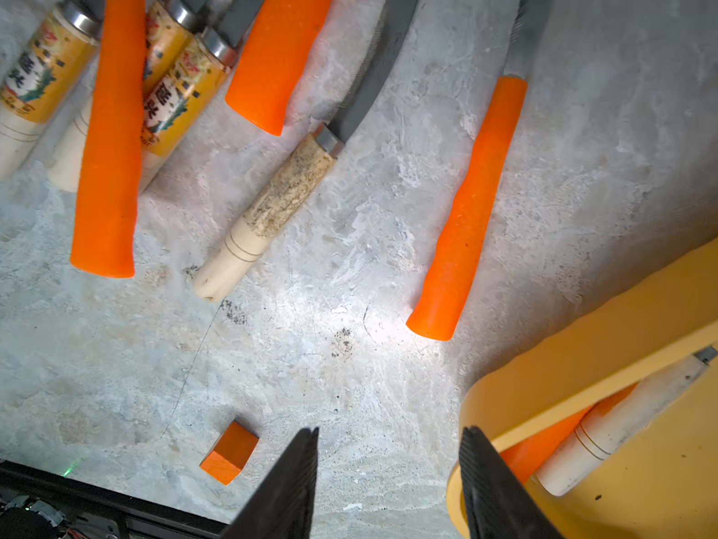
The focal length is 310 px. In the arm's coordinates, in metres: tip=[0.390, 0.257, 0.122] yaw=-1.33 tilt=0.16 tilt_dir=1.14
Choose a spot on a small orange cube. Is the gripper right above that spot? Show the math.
Small orange cube: at (227, 457)
Where the gripper would land: (407, 282)
Offset right in the picture ≈ -0.143 m
Offset up in the picture ≈ -0.147 m
Picture right, in the arm's axes = (cos(yaw), sin(yaw)) = (cos(-1.33), sin(-1.33)) = (0.238, -0.971)
Picture up, in the arm's axes = (-sin(yaw), cos(yaw)) = (0.971, 0.238)
Move = offset right * picture right + offset up * picture up = -0.143 * (0.238, -0.971) + (-0.147) * (0.971, 0.238) = (-0.177, 0.104) m
New position = tip + move = (0.390, 0.257) + (-0.177, 0.104) = (0.213, 0.361) m
Length of the move = sqrt((-0.177)^2 + 0.104^2) = 0.205 m
Lined up (within 0.02 m)? 0.205 >= 0.02, so no
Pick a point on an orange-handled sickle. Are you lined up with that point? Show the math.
Orange-handled sickle: at (434, 319)
Where the gripper would land: (407, 282)
Offset right in the picture ≈ 0.018 m
Offset up in the picture ≈ -0.014 m
Picture right, in the arm's axes = (cos(yaw), sin(yaw)) = (cos(-1.33), sin(-1.33)) = (0.238, -0.971)
Picture up, in the arm's axes = (-sin(yaw), cos(yaw)) = (0.971, 0.238)
Move = offset right * picture right + offset up * picture up = 0.018 * (0.238, -0.971) + (-0.014) * (0.971, 0.238) = (-0.009, -0.021) m
New position = tip + move = (0.390, 0.257) + (-0.009, -0.021) = (0.381, 0.236) m
Length of the move = sqrt((-0.009)^2 + (-0.021)^2) = 0.023 m
Lined up (within 0.02 m)? 0.023 >= 0.02, so no
